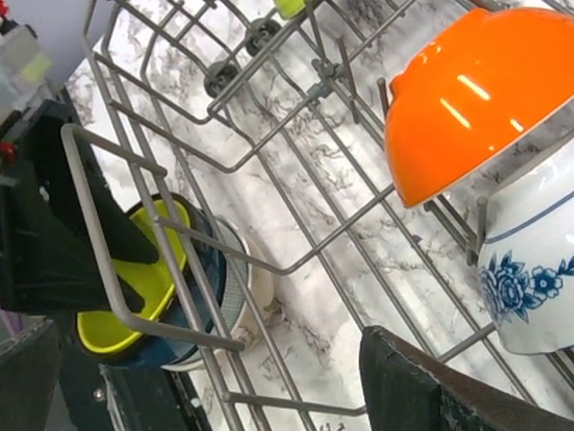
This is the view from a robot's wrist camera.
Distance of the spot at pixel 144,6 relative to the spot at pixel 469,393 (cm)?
The distance is about 68.4cm.
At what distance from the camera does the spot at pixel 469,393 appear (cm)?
That's 9.6cm.
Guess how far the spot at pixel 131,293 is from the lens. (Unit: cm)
It's roughly 34.1cm from the lens.
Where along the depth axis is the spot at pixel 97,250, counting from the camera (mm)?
233mm from the camera.
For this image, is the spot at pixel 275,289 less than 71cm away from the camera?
Yes.
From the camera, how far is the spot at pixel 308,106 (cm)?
Depth: 46.7cm.
